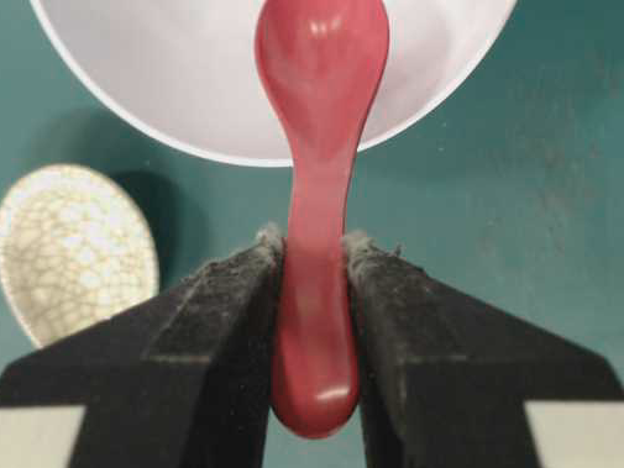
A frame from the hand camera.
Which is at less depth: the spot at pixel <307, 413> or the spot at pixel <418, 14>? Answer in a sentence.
In the depth comparison of the spot at pixel <307, 413> and the spot at pixel <418, 14>, the closer one is the spot at pixel <307, 413>.
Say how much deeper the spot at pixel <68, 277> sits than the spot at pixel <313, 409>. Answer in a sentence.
From the camera, the spot at pixel <68, 277> is more distant than the spot at pixel <313, 409> by 180 mm.
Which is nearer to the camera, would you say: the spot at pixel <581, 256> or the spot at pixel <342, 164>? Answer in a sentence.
Of the spot at pixel <581, 256> and the spot at pixel <342, 164>, the camera is closer to the spot at pixel <342, 164>.
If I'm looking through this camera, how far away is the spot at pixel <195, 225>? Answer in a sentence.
The spot at pixel <195, 225> appears at a camera distance of 318 mm.
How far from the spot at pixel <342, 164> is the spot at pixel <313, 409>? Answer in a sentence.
A straight line from the spot at pixel <313, 409> to the spot at pixel <342, 164> would be 54 mm long.
